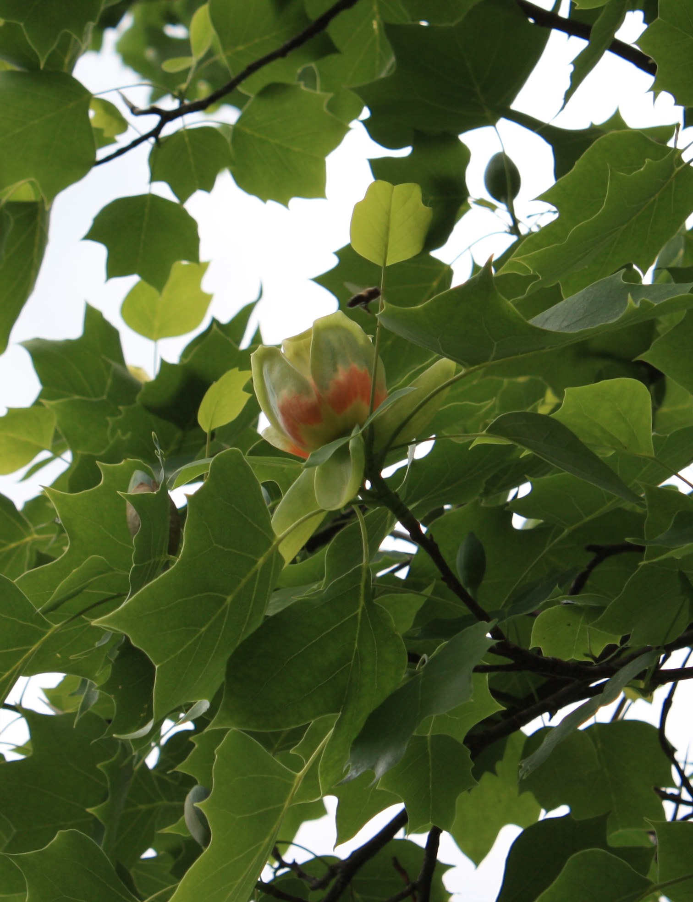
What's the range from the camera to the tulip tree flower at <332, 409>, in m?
The camera is 0.510 m from the tulip tree flower at <332, 409>.

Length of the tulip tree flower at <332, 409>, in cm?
Best guess, 9.7 cm.

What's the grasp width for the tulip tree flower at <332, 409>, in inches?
Just about 2.7 in.

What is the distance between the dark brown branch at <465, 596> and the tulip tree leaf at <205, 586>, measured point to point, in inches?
It's about 4.7 in.

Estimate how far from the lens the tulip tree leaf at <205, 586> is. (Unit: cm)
Looks like 49.5 cm.

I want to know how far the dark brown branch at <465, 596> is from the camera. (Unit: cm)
Somewhere near 54.7 cm.

